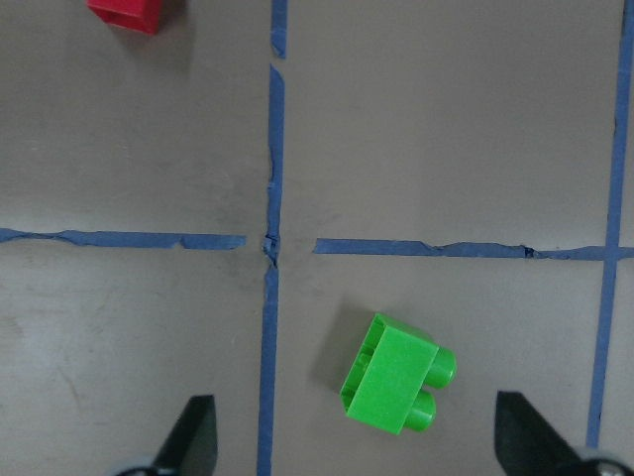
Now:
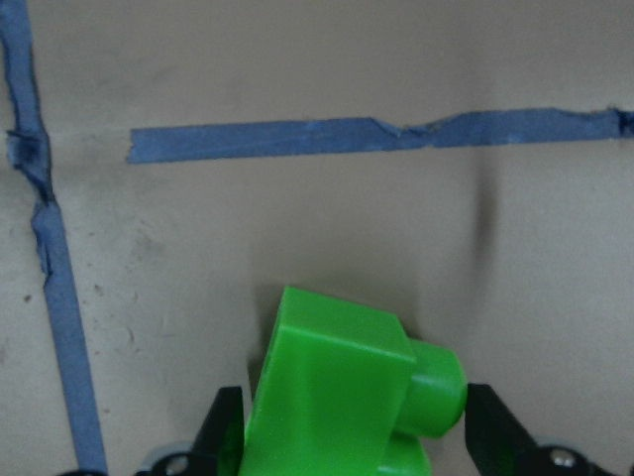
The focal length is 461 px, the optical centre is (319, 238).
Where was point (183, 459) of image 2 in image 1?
on the gripper
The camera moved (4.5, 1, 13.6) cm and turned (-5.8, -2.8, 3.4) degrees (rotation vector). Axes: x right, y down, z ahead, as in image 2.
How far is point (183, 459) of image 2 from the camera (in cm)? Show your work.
Match in image 1: it moves with the camera, so can't triangulate
Depth by eye: about 10.6 cm
